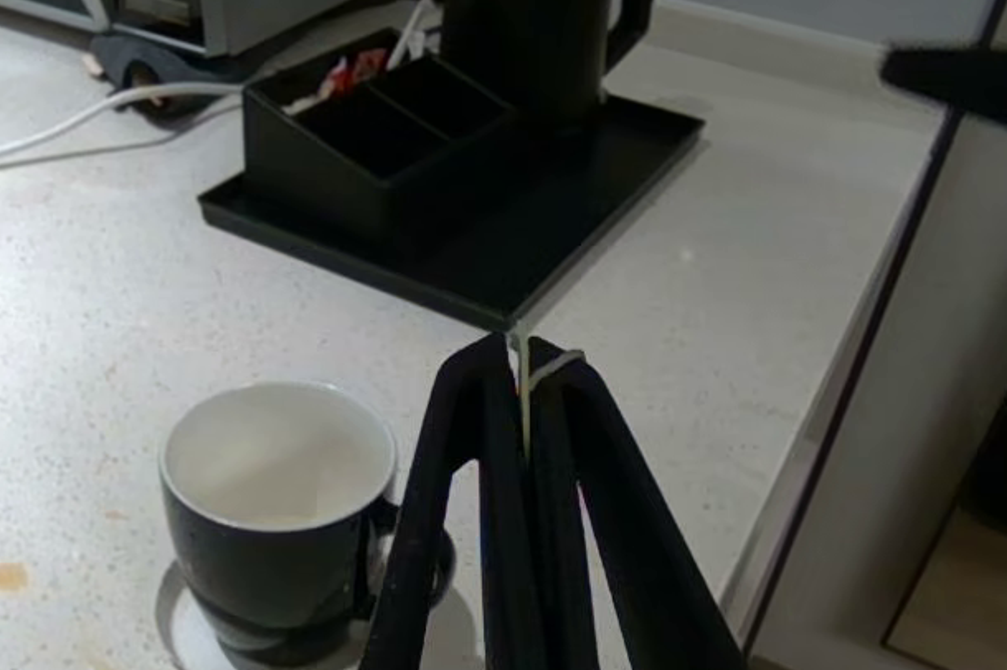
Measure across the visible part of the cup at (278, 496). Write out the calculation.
Physical size ≈ 11.6 cm
Edges: (276, 383), (283, 663)
Size in the image = √((283 - 276)² + (663 - 383)²) = 280 px
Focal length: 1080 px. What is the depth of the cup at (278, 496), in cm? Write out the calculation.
Depth = focal length · physical size / size in the image = 1080 · 11.6 / 280 = 44.7 cm
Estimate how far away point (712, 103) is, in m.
0.952
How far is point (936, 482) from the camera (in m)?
1.167
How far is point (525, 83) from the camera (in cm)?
77.5
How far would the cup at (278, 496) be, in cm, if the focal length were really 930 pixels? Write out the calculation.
Depth = focal length · physical size / size in the image = 930 · 11.6 / 280 = 38.5 cm
